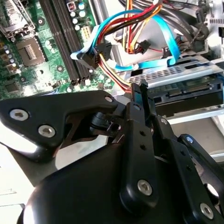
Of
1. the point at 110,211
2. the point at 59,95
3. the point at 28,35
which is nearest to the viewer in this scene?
the point at 110,211

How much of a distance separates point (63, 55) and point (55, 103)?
22.9 centimetres

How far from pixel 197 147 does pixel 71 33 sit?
9.67 inches

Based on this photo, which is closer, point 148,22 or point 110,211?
point 110,211

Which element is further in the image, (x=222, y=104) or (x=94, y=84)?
(x=94, y=84)

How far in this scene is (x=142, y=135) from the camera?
9.5 cm

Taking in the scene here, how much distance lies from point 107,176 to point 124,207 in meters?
0.013

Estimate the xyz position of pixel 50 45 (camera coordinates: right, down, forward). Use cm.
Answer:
(-9.5, -10.4, 29.5)

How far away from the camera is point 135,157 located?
0.076 meters

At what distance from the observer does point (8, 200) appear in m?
0.233

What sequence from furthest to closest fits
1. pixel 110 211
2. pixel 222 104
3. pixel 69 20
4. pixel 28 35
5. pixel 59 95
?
pixel 28 35
pixel 69 20
pixel 222 104
pixel 59 95
pixel 110 211

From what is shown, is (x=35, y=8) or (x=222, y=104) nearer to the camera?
(x=222, y=104)

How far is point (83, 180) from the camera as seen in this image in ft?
0.214

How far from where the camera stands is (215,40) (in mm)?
208

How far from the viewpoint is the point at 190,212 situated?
2.51 inches

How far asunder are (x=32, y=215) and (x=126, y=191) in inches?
1.13

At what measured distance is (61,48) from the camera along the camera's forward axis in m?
0.292

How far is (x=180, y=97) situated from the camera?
164 millimetres

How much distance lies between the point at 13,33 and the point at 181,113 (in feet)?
0.915

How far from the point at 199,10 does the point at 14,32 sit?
0.874ft

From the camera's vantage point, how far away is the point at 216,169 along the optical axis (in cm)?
10.0

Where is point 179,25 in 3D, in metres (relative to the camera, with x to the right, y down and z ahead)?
(0.078, -0.100, 0.207)

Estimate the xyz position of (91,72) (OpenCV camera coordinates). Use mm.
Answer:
(-33, -64, 306)
